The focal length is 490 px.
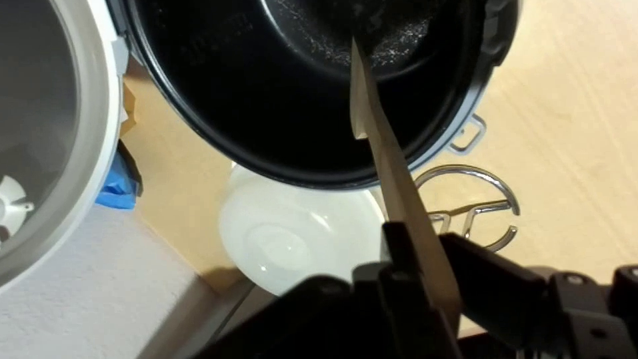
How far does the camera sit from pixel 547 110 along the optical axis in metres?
0.49

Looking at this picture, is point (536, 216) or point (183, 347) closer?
point (536, 216)

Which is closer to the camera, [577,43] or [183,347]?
[577,43]

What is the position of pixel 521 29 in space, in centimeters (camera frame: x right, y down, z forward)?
(18.9, -13.9, 45.8)

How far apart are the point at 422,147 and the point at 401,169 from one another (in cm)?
12.3

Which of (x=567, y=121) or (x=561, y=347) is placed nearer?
(x=561, y=347)

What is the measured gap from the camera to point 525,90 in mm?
486

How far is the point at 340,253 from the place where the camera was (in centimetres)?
51.8

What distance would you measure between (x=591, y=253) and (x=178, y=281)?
654 mm

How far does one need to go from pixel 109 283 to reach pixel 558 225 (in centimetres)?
66.3

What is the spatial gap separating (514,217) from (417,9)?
0.29 m

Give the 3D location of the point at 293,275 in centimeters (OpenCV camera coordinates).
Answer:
(-2.9, 10.9, 55.3)

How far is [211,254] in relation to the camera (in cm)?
84.3

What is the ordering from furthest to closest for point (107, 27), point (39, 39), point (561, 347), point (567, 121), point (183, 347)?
point (183, 347)
point (567, 121)
point (107, 27)
point (39, 39)
point (561, 347)

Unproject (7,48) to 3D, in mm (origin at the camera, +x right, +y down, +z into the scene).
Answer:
(-188, -79, 304)

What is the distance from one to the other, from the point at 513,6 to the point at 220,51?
0.25 metres

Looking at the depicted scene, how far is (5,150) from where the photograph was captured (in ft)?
1.02

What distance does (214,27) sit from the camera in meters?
0.41

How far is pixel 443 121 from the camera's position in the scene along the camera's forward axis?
0.30 metres

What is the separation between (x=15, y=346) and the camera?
67.4 cm

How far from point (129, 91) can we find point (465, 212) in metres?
0.48

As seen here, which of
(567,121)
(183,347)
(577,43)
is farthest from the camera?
(183,347)

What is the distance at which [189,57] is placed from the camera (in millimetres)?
389
